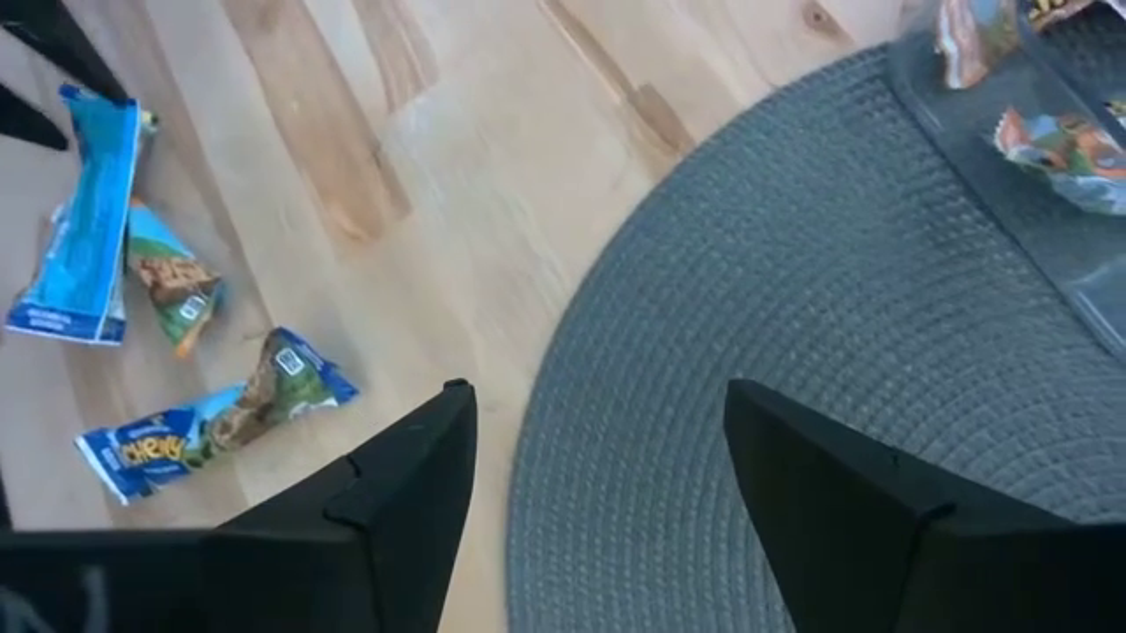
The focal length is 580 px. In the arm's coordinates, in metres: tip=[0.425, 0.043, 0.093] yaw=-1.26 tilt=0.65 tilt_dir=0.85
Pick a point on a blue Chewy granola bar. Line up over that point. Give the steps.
Blue Chewy granola bar: pixel (146, 454)
Going straight down, the gripper lands at: (693, 415)
Gap right in the picture ≈ -0.231 m
Gap up in the picture ≈ -0.016 m
Picture right, in the arm's axes = (cos(yaw), sin(yaw)) = (cos(-1.26), sin(-1.26)) = (0.306, -0.952)
Picture up, in the arm's axes = (-sin(yaw), cos(yaw)) = (0.952, 0.306)
Move = gap right · picture right + gap up · picture up = -0.231 · (0.306, -0.952) + (-0.016) · (0.952, 0.306) = (-0.086, 0.215) m
New position = tip + move = (0.425, 0.043) + (-0.086, 0.215) = (0.339, 0.258) m
Length of the move = √((-0.086)² + 0.215²) = 0.232 m
Lined up already (within 0.02 m)? 0.232 ≥ 0.02, so no
